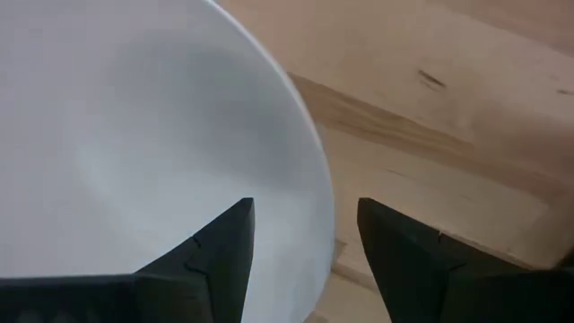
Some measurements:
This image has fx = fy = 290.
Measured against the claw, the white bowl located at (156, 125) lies left.
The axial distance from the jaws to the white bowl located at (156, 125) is 5.5 centimetres.
